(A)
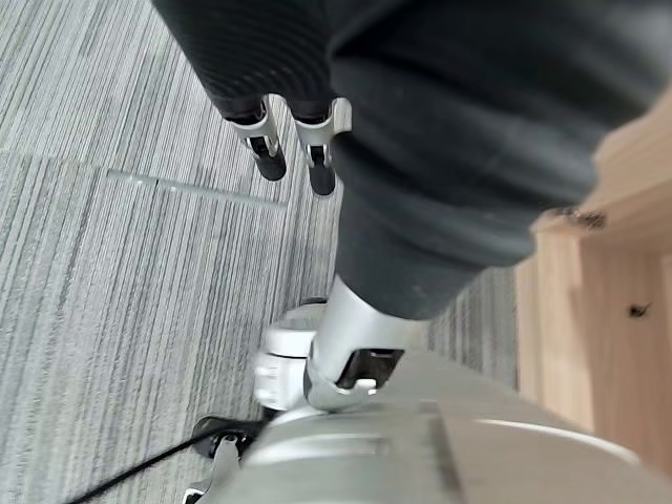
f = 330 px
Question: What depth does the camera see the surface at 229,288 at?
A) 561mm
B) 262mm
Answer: A) 561mm

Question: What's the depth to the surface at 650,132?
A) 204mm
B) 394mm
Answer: B) 394mm

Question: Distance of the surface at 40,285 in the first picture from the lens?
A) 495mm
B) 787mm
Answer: A) 495mm

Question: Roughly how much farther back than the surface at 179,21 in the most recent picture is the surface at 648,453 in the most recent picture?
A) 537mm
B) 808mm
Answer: A) 537mm

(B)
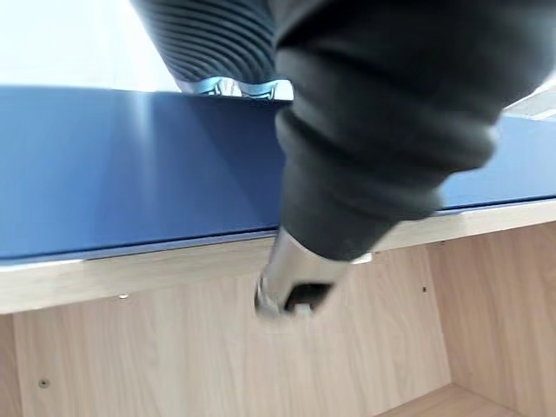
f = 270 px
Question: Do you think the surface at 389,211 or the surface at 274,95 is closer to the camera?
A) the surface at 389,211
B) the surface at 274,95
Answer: A) the surface at 389,211

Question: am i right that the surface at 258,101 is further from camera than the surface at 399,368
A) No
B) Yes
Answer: A) No

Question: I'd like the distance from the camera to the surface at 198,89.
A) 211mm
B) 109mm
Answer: B) 109mm

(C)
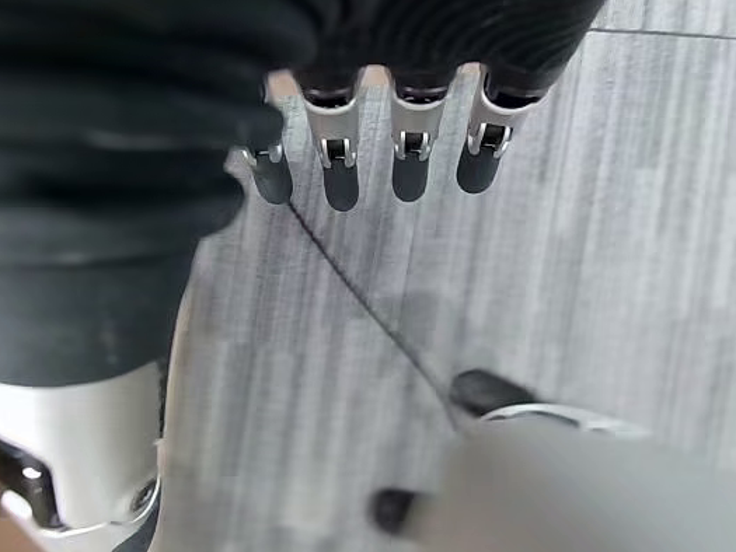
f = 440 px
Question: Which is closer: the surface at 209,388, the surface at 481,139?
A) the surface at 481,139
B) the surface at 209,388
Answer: A) the surface at 481,139

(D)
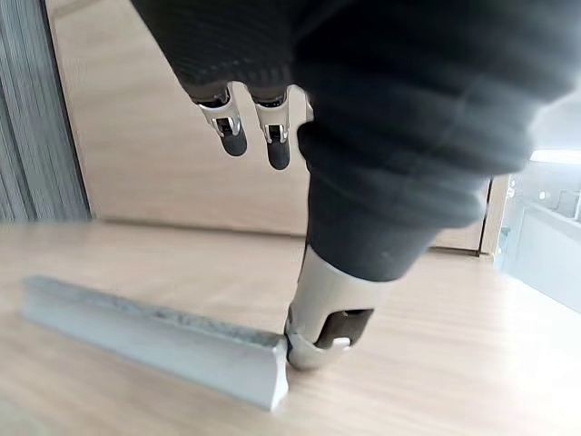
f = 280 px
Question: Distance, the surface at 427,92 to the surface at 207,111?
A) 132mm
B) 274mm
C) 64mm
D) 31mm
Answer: A) 132mm

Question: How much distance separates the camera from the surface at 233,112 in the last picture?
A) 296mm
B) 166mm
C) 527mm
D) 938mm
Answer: B) 166mm

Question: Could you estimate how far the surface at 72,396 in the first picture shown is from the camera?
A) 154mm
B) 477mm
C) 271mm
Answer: B) 477mm

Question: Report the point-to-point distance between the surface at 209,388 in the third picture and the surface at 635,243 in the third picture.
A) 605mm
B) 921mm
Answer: A) 605mm

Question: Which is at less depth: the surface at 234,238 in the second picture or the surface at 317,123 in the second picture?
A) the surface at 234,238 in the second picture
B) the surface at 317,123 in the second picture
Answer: B) the surface at 317,123 in the second picture

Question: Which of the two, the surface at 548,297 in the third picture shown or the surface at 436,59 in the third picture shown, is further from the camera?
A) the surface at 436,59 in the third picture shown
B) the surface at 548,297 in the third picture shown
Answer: B) the surface at 548,297 in the third picture shown

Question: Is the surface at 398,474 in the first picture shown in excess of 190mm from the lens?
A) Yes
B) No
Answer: B) No

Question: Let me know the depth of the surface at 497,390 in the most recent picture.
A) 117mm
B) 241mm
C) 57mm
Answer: A) 117mm

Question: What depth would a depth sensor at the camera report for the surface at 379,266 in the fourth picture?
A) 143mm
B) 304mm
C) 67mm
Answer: C) 67mm

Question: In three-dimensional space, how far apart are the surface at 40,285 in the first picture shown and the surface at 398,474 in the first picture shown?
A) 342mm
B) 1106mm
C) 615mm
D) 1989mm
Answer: C) 615mm

